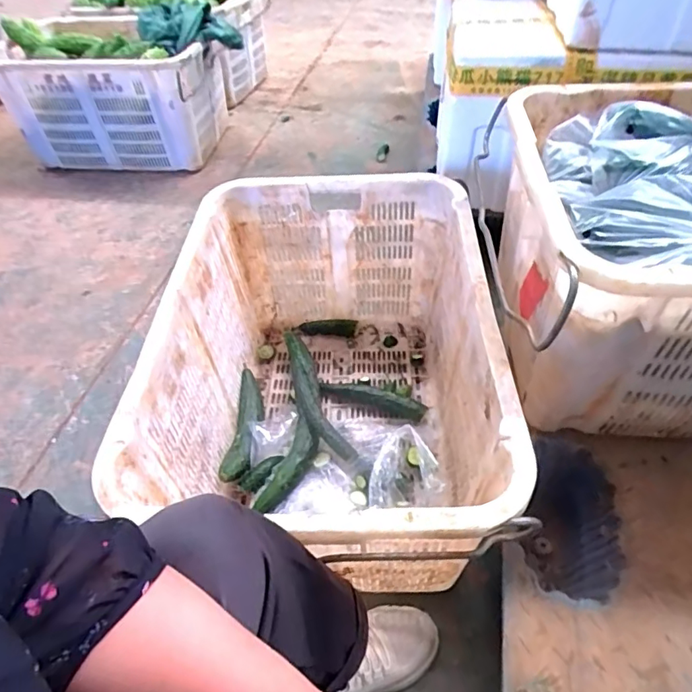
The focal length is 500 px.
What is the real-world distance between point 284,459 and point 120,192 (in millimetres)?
1067

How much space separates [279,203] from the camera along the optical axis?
3.168 ft

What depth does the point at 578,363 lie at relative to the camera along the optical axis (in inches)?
26.41

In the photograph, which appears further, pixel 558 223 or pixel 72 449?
pixel 72 449

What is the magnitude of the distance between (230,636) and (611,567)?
1.862 feet

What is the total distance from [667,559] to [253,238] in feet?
2.853

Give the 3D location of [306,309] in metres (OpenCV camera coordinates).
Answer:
(-0.092, -0.084, 1.145)

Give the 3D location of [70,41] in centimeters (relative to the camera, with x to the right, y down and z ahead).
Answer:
(-72.9, -80.4, 131.8)

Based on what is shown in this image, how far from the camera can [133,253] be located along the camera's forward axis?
1343mm

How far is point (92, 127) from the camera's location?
1427 mm

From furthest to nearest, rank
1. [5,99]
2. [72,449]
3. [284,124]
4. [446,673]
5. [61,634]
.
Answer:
[284,124] > [5,99] > [72,449] > [446,673] > [61,634]

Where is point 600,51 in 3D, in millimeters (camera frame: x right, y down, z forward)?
(486, -562, 951)

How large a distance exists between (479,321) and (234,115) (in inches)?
61.42

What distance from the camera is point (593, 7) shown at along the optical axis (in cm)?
91.4

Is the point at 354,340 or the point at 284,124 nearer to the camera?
the point at 354,340

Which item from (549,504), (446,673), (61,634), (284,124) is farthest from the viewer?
(284,124)

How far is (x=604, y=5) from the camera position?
91.4cm

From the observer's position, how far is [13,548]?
284mm

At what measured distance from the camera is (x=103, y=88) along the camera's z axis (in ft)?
4.341

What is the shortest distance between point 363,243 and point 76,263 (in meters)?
0.809

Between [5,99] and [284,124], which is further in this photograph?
[284,124]

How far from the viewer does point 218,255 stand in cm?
90.6

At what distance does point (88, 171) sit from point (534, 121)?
1338 millimetres
